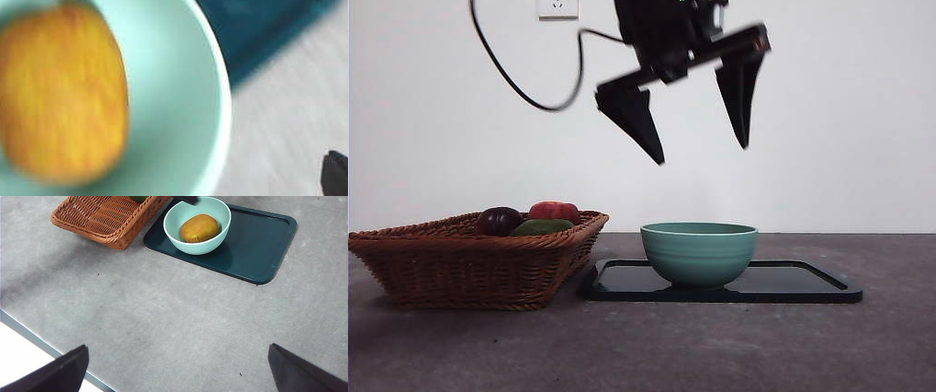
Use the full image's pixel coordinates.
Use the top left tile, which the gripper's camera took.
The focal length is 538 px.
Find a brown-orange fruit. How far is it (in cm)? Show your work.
Pixel: (59, 91)
Edges: (52, 8), (68, 184)
Span in the image = sqrt((68 - 52)^2 + (184 - 8)^2) = 177 px
Actual span: about 7.1 cm
Depth = focal length * actual span / span in the image = 538 * 7.1 / 177 = 21.6 cm
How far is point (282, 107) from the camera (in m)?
0.268
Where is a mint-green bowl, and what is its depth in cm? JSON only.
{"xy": [202, 147], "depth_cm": 21.3}
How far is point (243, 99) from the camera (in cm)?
26.6
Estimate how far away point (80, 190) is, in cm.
23.5
